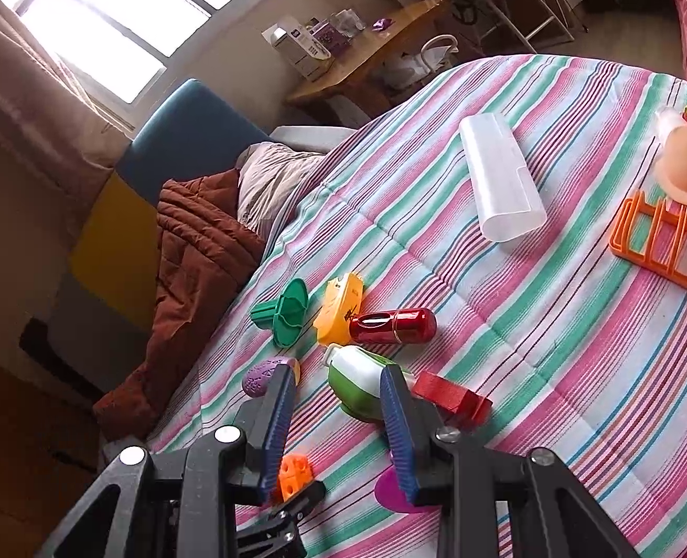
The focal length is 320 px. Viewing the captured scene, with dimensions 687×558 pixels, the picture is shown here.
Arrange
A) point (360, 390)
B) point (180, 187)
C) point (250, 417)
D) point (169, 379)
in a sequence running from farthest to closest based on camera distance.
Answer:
1. point (180, 187)
2. point (169, 379)
3. point (360, 390)
4. point (250, 417)

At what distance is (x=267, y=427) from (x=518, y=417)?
0.503 feet

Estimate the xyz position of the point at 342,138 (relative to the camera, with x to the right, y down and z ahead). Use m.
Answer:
(-0.001, -0.265, 0.565)

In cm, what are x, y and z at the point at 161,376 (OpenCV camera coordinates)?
(-29.5, 15.6, 44.4)

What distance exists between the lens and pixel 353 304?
11.53 inches

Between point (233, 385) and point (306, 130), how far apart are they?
62.3cm

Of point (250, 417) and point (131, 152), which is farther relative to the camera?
point (131, 152)

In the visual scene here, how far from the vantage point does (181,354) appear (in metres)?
0.452

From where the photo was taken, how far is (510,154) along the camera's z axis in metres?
0.237

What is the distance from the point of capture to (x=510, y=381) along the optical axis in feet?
0.572

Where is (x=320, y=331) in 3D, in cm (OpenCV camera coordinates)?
(-2.1, 4.6, 28.2)

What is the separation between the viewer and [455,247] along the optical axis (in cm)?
25.6

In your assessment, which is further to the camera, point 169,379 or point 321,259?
point 169,379

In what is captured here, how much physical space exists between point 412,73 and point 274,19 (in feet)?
2.269

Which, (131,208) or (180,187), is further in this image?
(131,208)

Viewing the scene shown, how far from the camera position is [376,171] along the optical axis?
404mm

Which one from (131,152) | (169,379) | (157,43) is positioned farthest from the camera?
(157,43)

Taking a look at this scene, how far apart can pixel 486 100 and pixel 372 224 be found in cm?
22.1

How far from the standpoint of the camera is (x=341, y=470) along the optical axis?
21.7 cm

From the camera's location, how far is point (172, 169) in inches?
32.34

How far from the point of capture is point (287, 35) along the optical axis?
769 mm

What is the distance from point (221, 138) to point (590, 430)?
3.299 feet

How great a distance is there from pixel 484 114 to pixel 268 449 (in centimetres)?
34.0
